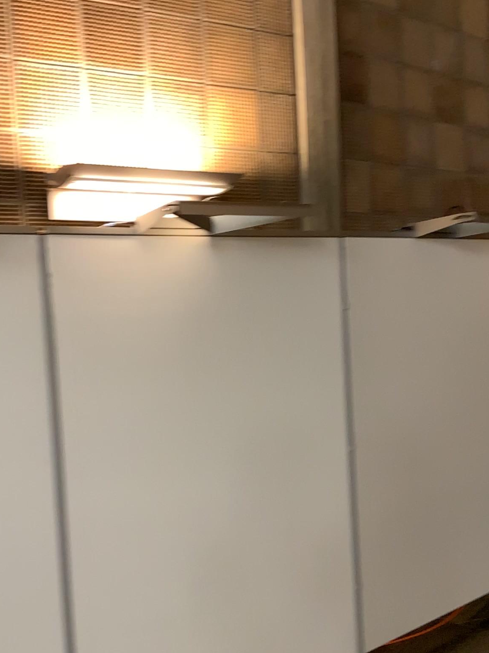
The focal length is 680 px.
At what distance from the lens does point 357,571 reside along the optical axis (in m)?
2.91

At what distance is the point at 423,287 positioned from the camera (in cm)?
319

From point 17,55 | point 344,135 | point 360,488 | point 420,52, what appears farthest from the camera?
point 420,52

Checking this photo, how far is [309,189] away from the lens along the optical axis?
305 cm

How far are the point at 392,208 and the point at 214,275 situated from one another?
1.31 meters

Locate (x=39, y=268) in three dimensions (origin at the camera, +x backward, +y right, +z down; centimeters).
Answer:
(-223, -68, -19)

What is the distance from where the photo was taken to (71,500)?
2.28 meters

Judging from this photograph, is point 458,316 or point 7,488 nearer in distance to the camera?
point 7,488

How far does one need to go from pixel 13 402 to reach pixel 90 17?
1.47 metres

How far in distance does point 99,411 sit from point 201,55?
5.01 ft

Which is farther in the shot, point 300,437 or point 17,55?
point 300,437

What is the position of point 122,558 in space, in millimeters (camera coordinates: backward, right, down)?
(-2370, -433, 819)

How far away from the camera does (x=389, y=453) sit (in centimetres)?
304

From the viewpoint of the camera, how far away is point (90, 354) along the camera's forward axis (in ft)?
7.61

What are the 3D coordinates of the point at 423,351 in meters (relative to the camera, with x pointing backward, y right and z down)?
(-3.18, 0.85, 0.12)

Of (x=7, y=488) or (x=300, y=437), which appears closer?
(x=7, y=488)

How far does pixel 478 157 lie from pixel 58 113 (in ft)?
8.08

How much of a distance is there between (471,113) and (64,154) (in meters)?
2.44

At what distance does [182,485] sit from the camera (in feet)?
8.19

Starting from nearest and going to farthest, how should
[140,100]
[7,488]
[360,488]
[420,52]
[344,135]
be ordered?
[7,488]
[140,100]
[360,488]
[344,135]
[420,52]

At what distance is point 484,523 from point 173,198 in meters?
2.32

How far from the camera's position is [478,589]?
3480mm

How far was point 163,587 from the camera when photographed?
8.05 feet
